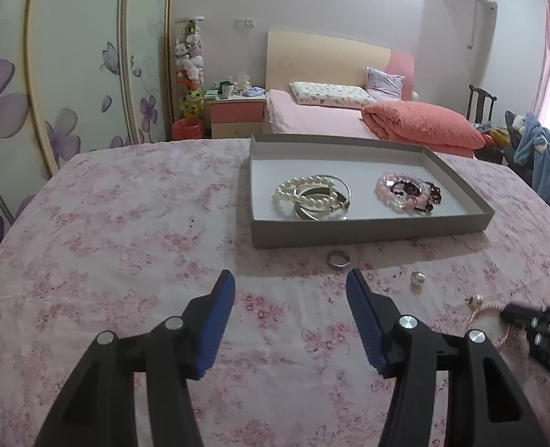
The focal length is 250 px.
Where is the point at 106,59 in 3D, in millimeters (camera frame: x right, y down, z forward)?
(-907, -838, 854)

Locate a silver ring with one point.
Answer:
(339, 259)

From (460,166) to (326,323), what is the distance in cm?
49.1

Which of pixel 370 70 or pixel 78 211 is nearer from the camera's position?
pixel 78 211

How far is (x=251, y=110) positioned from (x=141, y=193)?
175.2cm

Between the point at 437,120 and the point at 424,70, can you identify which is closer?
the point at 437,120

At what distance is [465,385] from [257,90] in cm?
217.6

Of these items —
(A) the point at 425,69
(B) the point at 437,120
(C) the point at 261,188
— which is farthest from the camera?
(A) the point at 425,69

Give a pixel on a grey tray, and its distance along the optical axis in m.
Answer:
(369, 230), 0.230 m

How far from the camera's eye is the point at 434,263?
8.81 inches

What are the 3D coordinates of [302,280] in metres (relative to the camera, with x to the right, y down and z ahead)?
(0.023, 0.050, 0.209)

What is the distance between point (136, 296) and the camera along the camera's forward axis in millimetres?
184

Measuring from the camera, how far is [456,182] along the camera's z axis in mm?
321

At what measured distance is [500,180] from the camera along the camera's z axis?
0.406 m

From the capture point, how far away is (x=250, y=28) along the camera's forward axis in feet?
5.392

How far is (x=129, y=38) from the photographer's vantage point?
97.9 centimetres

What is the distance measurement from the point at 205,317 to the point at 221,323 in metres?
0.014

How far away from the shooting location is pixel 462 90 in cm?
204.0

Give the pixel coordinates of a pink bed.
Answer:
(353, 113)

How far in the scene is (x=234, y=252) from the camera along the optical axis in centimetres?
23.1
